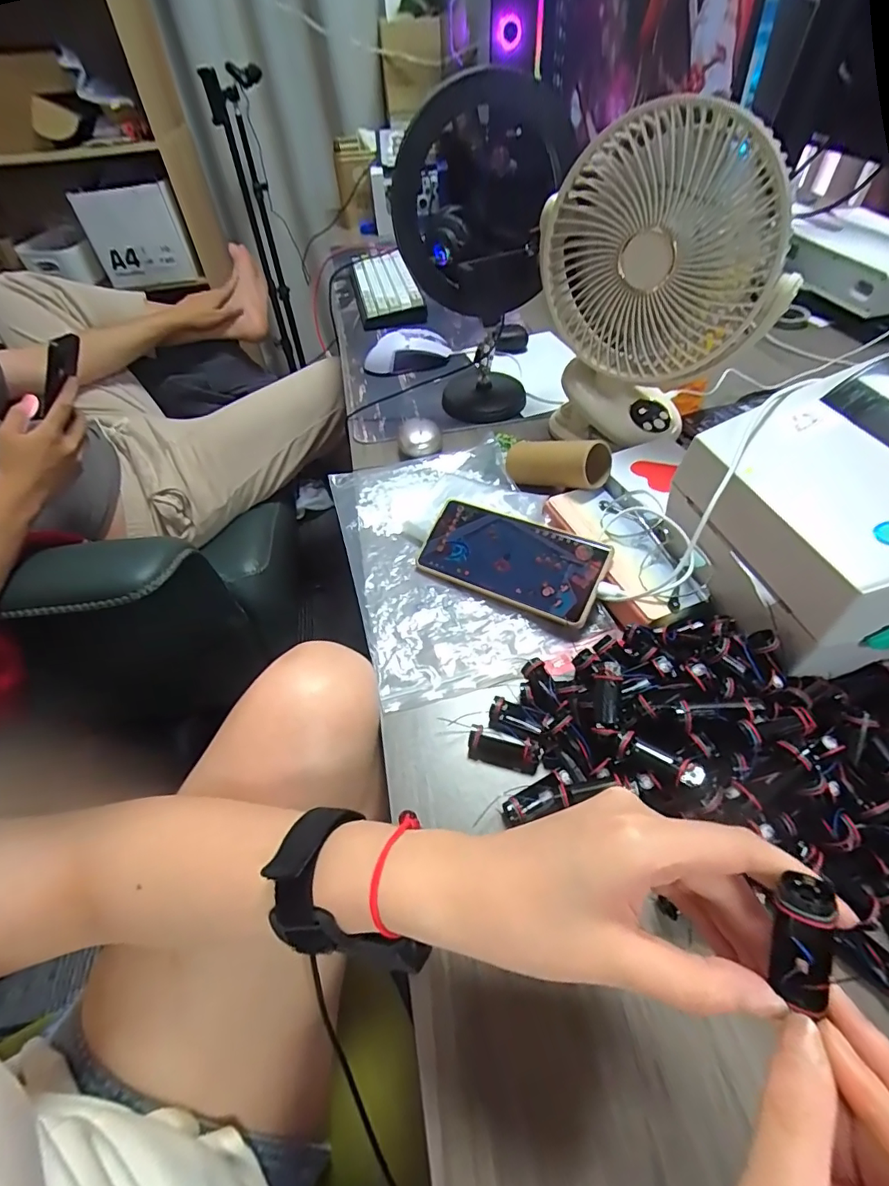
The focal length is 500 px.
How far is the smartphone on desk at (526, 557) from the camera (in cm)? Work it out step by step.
Edges: (427, 537), (596, 595)
True size: about 15.7 cm
Apparent size = sqrt((596 - 427)^2 + (595 - 537)^2) = 179 px
Distance = focal length * true size / apparent size = 500 * 15.7 / 179 = 43.9 cm
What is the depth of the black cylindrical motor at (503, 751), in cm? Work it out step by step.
Edges: (468, 741), (539, 761)
True size: about 5.2 cm
Apparent size = sqrt((539 - 468)^2 + (761 - 741)^2) = 74 px
Distance = focal length * true size / apparent size = 500 * 5.2 / 74 = 35.1 cm
